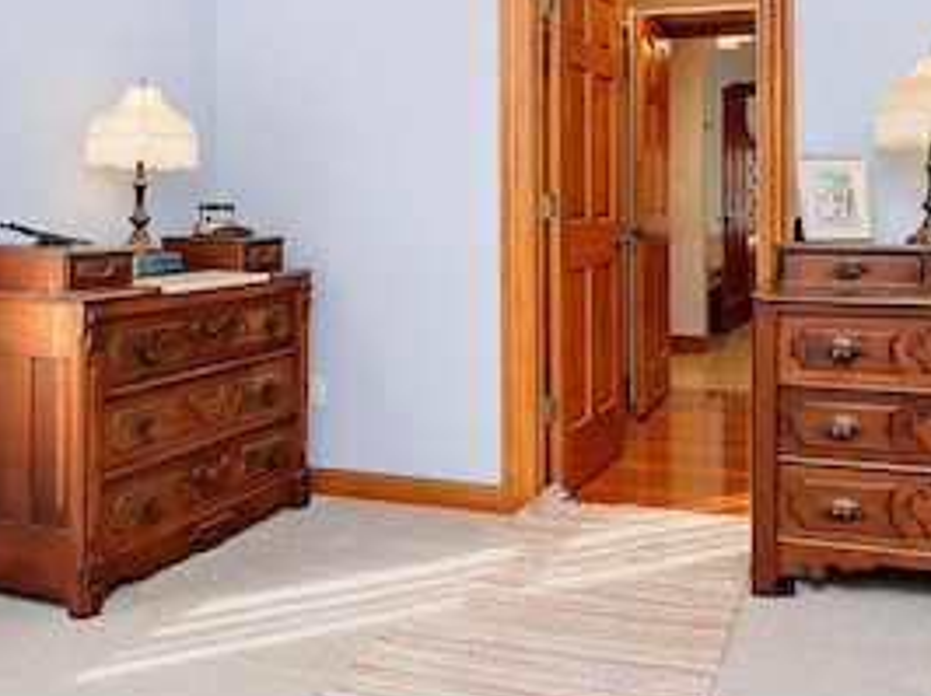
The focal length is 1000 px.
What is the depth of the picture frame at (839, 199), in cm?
319.7
